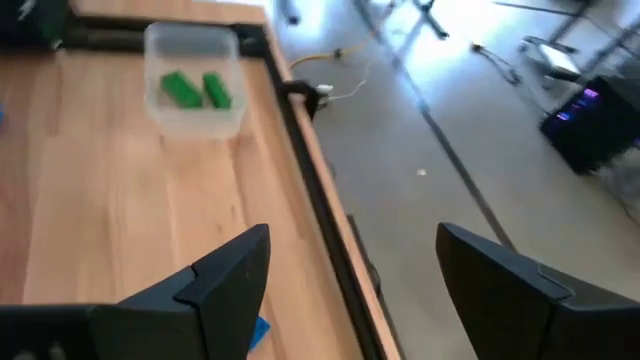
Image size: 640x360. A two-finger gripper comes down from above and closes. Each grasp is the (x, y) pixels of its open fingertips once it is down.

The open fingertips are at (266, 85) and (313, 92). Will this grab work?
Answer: No

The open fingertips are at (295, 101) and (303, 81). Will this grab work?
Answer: Yes

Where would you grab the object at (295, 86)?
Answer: [[278, 73], [303, 104]]

